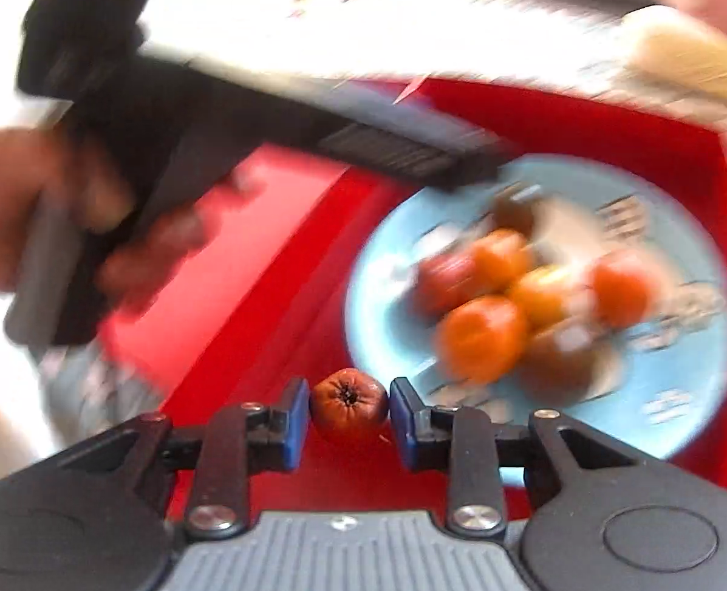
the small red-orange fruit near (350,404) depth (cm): 12
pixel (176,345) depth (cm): 26
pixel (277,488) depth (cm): 19
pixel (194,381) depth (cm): 17
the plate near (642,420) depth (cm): 18
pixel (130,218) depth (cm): 13
